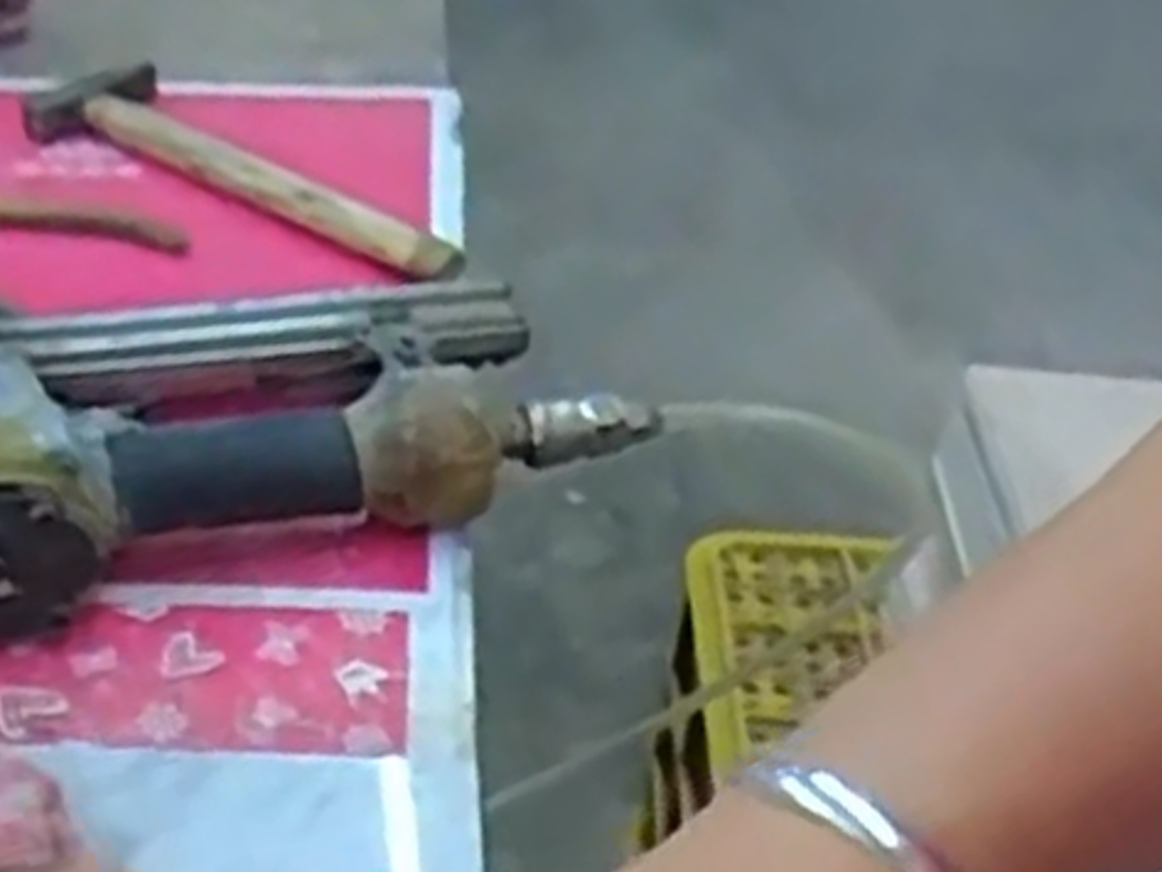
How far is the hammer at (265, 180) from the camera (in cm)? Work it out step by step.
Edge pixels: (27, 95), (464, 255)
True size parallel to the image plane: about 21.2 cm
Size in pixels = sqrt((464 - 27)^2 + (255 - 95)^2) = 465 px
Focal length: about 1740 px
Depth = focal length * true size / size in pixels = 1740 * 21.2 / 465 = 79.3 cm
